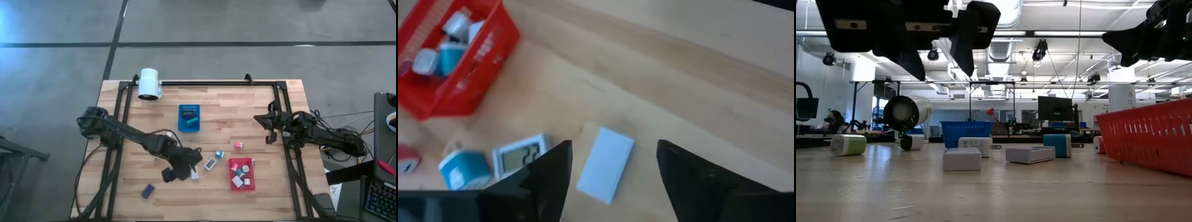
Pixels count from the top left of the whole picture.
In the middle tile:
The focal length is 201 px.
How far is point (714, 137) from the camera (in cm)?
18.1
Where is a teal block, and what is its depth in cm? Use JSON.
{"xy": [463, 170], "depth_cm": 19.9}
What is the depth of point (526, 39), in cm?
25.4
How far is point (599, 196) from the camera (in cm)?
18.0
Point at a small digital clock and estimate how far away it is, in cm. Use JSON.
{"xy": [522, 155], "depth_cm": 20.8}
